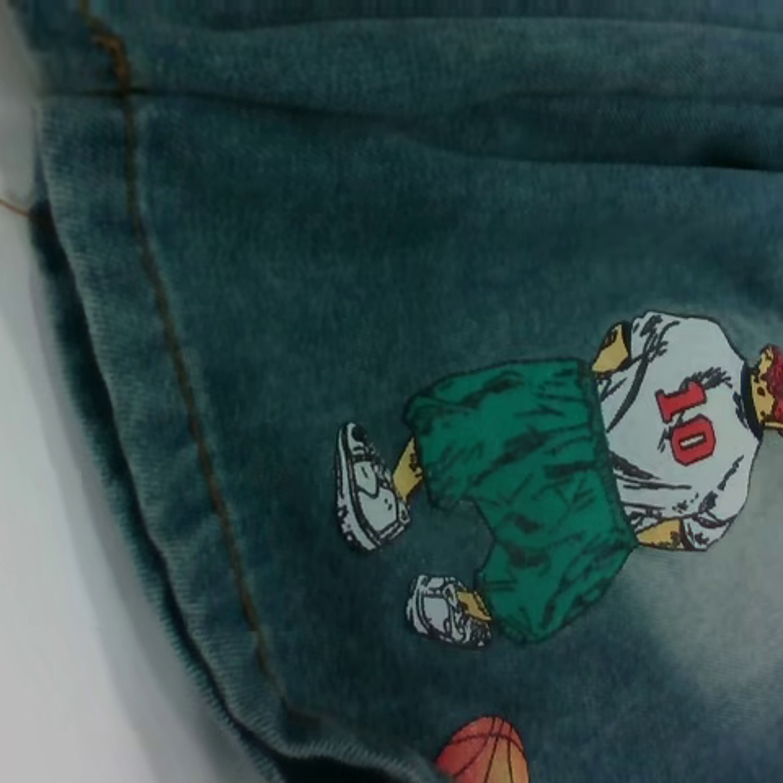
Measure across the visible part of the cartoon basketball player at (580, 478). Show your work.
Physical size ≈ 5.4 cm
Opposite edges: (526, 363), (621, 565)
Size in pixels = sqrt((621 - 526)^2 + (565 - 363)^2) = 223 px
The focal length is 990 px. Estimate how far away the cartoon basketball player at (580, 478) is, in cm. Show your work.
Depth = focal length * physical size / size in pixels = 990 * 5.4 / 223 = 24.0 cm
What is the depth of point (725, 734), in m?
0.25
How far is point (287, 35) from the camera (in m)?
0.19
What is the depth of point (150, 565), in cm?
17.1
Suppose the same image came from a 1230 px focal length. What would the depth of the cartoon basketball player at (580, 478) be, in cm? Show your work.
Depth = focal length * physical size / size in pixels = 1230 * 5.4 / 223 = 29.8 cm
